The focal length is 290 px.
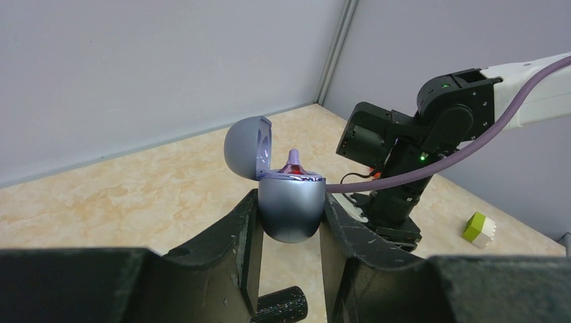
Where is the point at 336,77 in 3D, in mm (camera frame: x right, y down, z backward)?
(148, -272, -934)

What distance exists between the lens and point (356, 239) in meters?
0.085

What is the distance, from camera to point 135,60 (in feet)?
1.585

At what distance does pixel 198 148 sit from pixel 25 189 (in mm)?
270

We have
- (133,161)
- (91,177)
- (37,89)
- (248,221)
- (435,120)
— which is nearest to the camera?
(248,221)

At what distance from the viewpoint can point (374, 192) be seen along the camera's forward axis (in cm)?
37.6

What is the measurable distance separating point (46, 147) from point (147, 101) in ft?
0.562

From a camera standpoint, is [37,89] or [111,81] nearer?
[37,89]

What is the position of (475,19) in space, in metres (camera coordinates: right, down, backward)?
(0.426, -0.327, -0.661)

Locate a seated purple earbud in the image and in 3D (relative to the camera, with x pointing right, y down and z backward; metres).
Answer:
(294, 161), at (0.002, 0.000, -0.125)

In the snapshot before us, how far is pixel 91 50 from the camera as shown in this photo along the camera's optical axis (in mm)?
428

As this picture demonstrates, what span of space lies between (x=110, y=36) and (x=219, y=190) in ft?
0.956

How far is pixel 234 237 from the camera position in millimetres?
87

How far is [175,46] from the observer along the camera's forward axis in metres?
0.522

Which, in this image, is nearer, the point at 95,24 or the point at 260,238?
the point at 260,238

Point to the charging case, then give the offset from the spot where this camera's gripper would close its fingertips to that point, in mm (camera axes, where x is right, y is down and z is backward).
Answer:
(288, 218), offset (-1, 2, 40)

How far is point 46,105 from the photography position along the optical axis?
423 millimetres

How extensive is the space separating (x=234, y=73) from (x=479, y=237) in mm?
605

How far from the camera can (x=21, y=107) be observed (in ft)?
1.319
